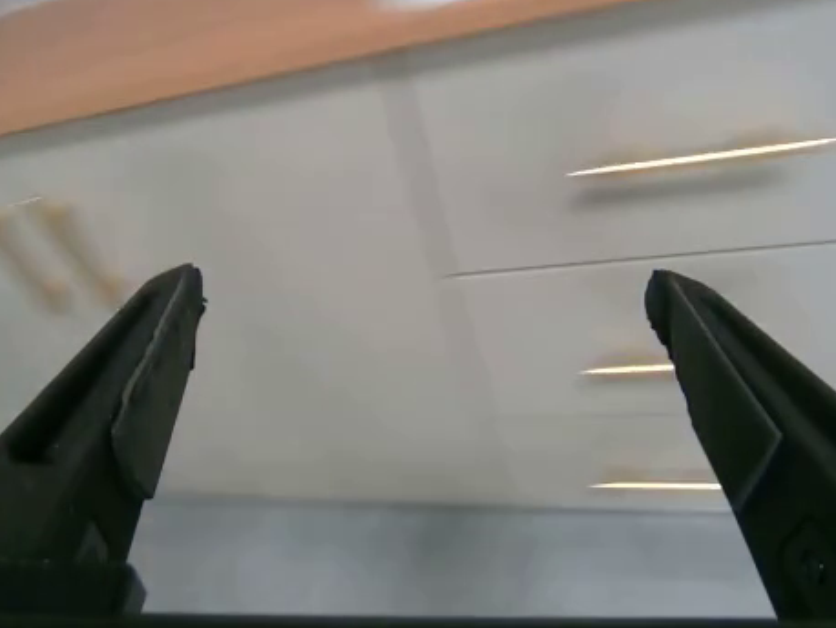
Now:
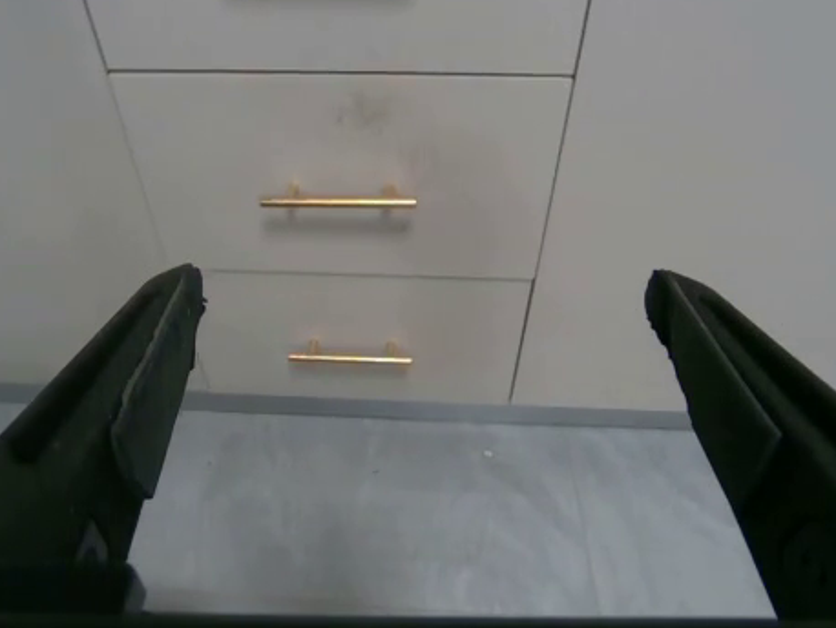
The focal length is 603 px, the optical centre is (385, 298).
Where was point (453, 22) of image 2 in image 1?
[793, 233]
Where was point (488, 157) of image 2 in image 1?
[816, 333]
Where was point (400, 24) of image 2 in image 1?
[736, 241]
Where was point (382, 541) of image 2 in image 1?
out of view
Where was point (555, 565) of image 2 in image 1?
out of view
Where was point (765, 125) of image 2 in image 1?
out of view
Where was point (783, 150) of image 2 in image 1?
out of view
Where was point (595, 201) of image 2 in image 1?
out of view
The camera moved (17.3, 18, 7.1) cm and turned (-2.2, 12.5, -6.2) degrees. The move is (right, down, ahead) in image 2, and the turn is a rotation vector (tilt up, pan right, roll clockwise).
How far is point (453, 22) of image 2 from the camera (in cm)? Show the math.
In image 1: (793, 233)
Lens distortion: small
Corrected for the turn = (793, 233) rotated by (2.2, -12.5, 6.2) degrees = (630, 251)
Parallax in y = 251 - 22 = 229 px
Pixels from centre = 251 - 298 = -47 px
Depth = (focal length * move down - pixels from centre * move ahead) / parallax = (603 * 18 - (-47) * 7.1) / 229 = (10854 - (-333.7)) / 229 = 11187.7 / 229 = 48.9 cm
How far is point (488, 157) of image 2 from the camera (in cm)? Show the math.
In image 1: (816, 333)
Lens distortion: small
Corrected for the turn = (816, 333) rotated by (2.2, -12.5, 6.2) degrees = (637, 341)
Parallax in y = 341 - 157 = 184 px
Pixels from centre = 341 - 298 = 43 px
Depth = (focal length * move down - pixels from centre * move ahead) / parallax = (603 * 18 - 43 * 7.1) / 184 = (10854 - 305.3) / 184 = 10548.7 / 184 = 57.3 cm
